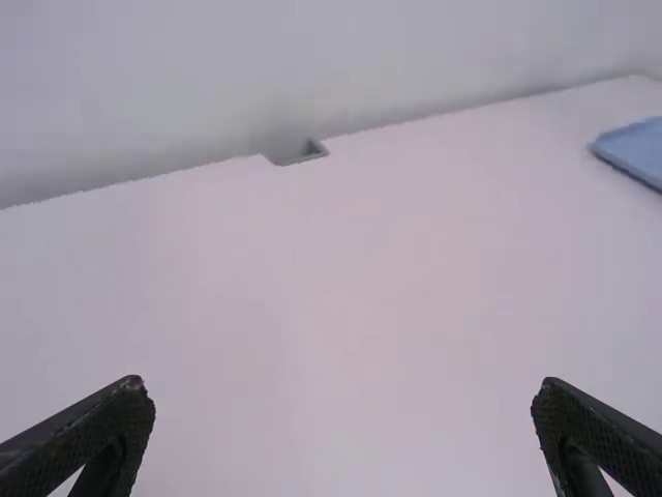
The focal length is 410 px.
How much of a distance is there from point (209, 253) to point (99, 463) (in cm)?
24.4

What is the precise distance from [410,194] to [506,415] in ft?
0.74

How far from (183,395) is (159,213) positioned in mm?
169

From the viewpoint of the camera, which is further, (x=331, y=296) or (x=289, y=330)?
(x=331, y=296)

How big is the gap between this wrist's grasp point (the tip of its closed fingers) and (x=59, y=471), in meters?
0.06

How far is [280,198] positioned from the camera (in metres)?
0.38

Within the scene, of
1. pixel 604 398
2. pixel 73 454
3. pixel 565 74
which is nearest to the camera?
pixel 73 454

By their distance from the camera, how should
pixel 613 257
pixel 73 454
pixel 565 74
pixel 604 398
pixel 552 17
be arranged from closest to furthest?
pixel 73 454
pixel 604 398
pixel 613 257
pixel 552 17
pixel 565 74

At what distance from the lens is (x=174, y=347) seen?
0.25 meters

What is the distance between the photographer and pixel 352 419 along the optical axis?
0.24m

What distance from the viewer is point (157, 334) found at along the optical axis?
10.18 inches

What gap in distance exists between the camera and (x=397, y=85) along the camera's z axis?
1.651 feet

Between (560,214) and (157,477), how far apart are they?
0.41 metres

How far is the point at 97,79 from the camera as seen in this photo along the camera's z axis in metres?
0.33

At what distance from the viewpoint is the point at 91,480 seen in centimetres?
8.0

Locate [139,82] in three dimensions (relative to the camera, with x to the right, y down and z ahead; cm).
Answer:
(-17.2, -14.6, 34.3)

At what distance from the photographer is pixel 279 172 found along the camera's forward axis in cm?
40.6

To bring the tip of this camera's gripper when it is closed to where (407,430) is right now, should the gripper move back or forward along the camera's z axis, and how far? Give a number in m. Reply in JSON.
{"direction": "forward", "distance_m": 0.142}

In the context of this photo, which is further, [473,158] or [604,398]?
[473,158]

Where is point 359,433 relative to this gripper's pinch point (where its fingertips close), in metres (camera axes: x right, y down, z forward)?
(0.011, 0.069, 0.136)

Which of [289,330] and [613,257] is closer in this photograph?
[289,330]

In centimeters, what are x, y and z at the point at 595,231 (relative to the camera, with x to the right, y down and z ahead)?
(25.8, -2.1, 40.4)

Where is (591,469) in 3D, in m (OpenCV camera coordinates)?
(0.051, 0.044, 0.080)

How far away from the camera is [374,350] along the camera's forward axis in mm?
272

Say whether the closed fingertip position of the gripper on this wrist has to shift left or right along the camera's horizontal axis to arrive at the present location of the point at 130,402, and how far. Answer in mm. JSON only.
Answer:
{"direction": "left", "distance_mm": 45}

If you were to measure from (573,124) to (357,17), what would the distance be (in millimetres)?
373

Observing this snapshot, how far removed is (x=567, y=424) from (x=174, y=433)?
0.665 feet
